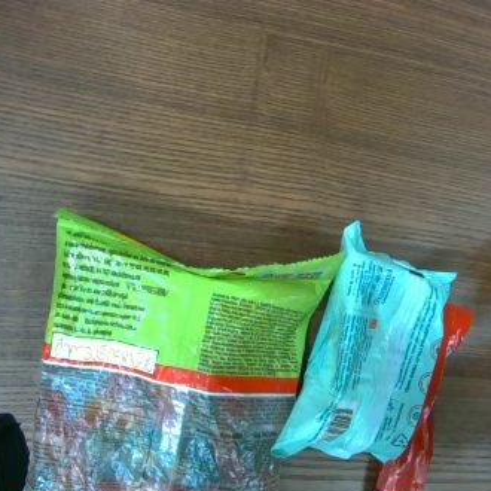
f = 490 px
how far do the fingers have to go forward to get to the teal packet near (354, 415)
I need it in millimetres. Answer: 119
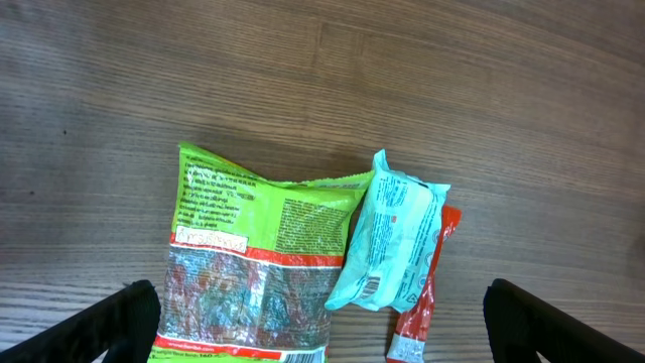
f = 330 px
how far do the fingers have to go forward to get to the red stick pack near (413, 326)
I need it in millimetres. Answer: 129
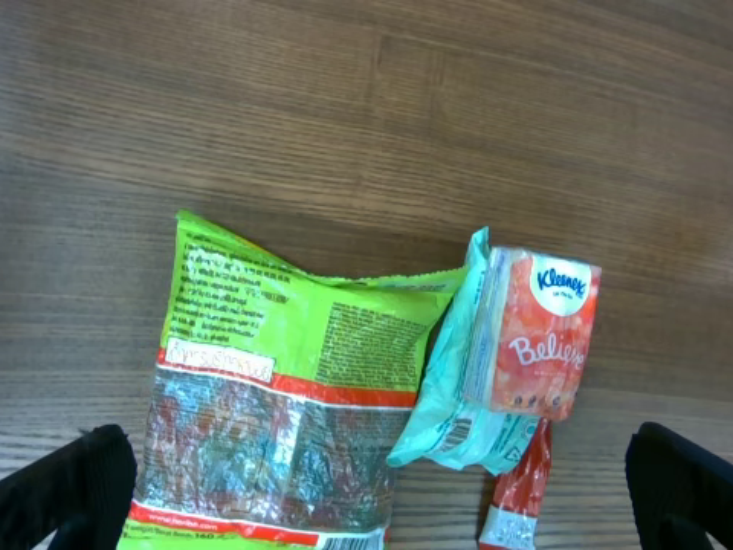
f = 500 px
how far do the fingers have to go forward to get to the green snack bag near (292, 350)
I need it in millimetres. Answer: 121
